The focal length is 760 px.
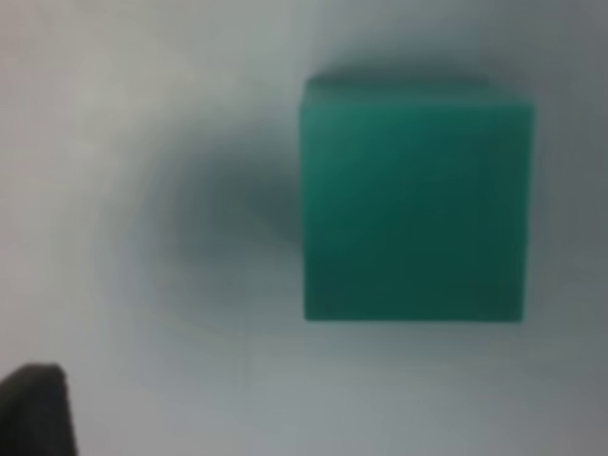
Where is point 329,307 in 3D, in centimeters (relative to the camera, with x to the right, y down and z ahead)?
(0.5, 1.4, 13.7)

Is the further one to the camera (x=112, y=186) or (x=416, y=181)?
(x=112, y=186)

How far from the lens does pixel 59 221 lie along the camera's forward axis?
0.572 feet

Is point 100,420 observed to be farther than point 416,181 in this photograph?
Yes

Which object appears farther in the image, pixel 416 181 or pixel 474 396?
pixel 474 396

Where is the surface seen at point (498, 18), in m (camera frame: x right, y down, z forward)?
(0.042, -0.046, 0.164)

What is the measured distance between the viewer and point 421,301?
13.7 cm

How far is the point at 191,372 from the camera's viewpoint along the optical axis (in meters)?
0.18

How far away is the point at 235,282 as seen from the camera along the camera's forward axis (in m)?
0.18

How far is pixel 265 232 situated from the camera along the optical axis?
0.575ft

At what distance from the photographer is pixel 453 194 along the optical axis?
13.3 cm

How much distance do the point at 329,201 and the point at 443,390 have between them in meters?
0.07

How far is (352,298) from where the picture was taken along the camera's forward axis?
137 mm

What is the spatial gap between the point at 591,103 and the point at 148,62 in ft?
0.32

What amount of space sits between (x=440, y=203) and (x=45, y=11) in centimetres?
9.4

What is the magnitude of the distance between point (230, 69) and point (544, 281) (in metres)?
0.09

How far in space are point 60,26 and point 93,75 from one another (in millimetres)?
12

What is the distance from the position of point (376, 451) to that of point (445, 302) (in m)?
0.07

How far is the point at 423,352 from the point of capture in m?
0.18

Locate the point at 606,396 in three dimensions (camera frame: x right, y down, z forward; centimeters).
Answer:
(7.3, 4.1, 18.5)

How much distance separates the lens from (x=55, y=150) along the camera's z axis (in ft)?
0.56
